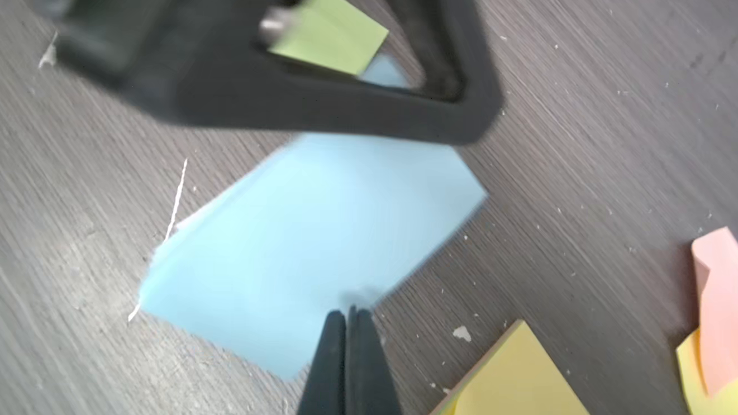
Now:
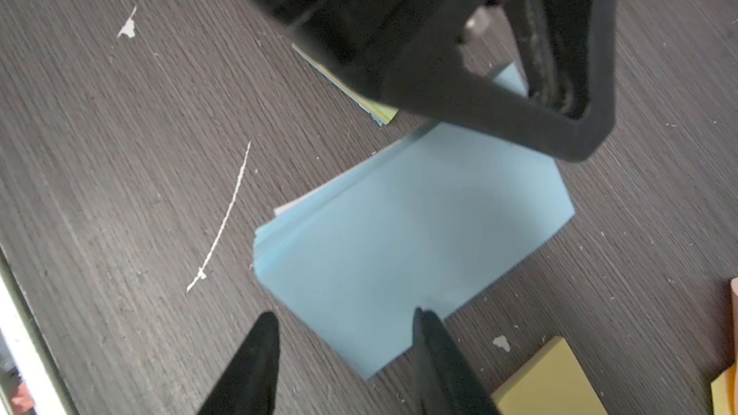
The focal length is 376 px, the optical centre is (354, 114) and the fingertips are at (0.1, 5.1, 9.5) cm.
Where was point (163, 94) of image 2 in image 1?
[91, 120]
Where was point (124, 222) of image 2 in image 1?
[58, 257]
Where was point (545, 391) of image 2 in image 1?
[508, 377]
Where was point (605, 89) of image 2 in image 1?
[484, 68]
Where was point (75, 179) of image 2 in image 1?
[2, 218]
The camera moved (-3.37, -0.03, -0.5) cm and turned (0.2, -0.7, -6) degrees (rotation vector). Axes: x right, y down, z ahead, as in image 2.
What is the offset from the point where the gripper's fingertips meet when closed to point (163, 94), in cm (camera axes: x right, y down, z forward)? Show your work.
In image 1: (91, 120)
Lens distortion: small
Without the rotation = (91, 120) rotated by (-0.2, 0.7, 6) degrees = (99, 94)
Shift in x = 99 - 163 = -64 px
Pixels from centre = 99 - 354 = -255 px
Depth = (focal length * move right - pixels from centre * move ahead) / shift = (376 * (-3.37) - (-255) * (-0.5)) / (-64) = (-1267.12 - 127.5) / (-64) = -1394.62 / (-64) = 21.8 cm
Right of the camera = (x - centre x) * depth / focal length = (163 - 354) * 21.8 / 376 = -11.1 cm
Down from the camera = (y - centre y) * depth / focal length = (94 - 114) * 21.8 / 376 = -1.2 cm
From the fingertips = (right, down, depth) - fingertips = (-11.1, -1.2, 21.8) - (0.1, 5.1, 9.5) = (-11.2, -6.3, 12.3) cm
Between the fingers? no
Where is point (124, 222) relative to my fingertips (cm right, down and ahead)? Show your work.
In image 1: (58, 257)
Lens distortion: small
Without the rotation = (58, 257) rotated by (-0.2, 0.7, 6) degrees = (52, 226)
Shift in x = 52 - 124 = -72 px
Pixels from centre = 52 - 354 = -302 px
Depth = (focal length * move right - pixels from centre * move ahead) / shift = (376 * (-3.37) - (-302) * (-0.5)) / (-72) = (-1267.12 - 151) / (-72) = -1418.12 / (-72) = 19.7 cm
Right of the camera ≈ -12.0 cm
Down from the camera ≈ 5.3 cm
From the fingertips = (right, down, depth) - fingertips = (-12.0, 5.3, 19.7) - (0.1, 5.1, 9.5) = (-12.1, 0.2, 10.2) cm
Between the fingers? no
